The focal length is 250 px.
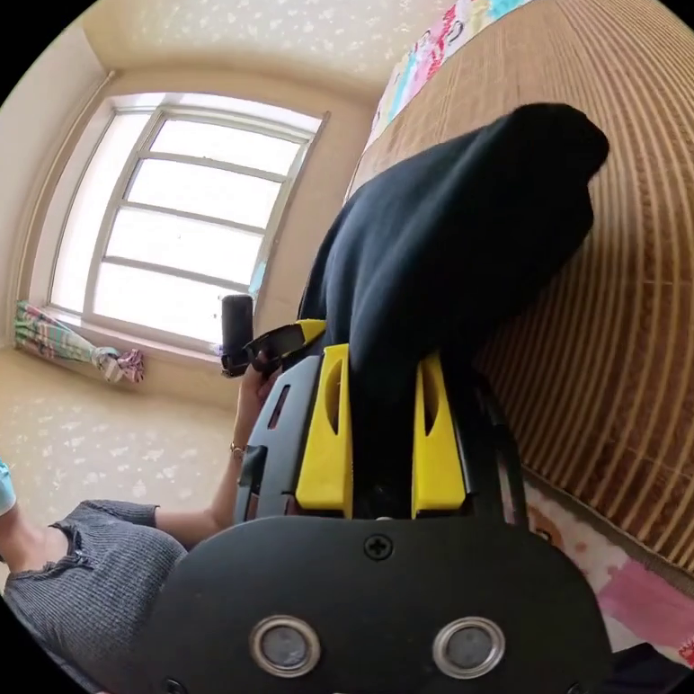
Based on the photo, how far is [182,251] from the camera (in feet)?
4.606

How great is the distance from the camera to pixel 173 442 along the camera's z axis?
42.09 inches

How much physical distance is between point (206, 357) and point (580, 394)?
170.9cm

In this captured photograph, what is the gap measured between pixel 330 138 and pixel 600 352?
1.745m

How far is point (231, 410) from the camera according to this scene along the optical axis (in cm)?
153.6

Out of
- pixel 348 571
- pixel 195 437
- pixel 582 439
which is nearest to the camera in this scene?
pixel 348 571

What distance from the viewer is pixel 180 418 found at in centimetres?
126.7

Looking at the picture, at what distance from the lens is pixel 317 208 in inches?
53.43

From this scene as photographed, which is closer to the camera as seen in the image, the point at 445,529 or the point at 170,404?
the point at 445,529

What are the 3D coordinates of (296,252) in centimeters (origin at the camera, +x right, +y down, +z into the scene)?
(-30.5, -55.0, 141.2)

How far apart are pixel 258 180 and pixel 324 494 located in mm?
1855

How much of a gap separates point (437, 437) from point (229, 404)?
5.574 ft

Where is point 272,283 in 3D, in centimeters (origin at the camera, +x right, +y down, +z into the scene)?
(-44.3, -37.1, 144.3)

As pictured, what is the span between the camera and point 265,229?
4.713 feet

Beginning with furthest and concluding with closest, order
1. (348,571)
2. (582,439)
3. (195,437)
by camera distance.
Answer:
(195,437), (582,439), (348,571)

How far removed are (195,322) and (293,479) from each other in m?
1.738

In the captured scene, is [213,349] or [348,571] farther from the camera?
[213,349]

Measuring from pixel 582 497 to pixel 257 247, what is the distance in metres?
1.714

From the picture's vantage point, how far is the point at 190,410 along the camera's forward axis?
137.7cm

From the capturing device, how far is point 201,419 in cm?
133.6

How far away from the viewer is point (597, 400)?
8.9 cm

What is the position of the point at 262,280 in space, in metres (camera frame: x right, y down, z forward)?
(-0.504, -0.385, 1.425)

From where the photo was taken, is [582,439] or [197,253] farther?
[197,253]
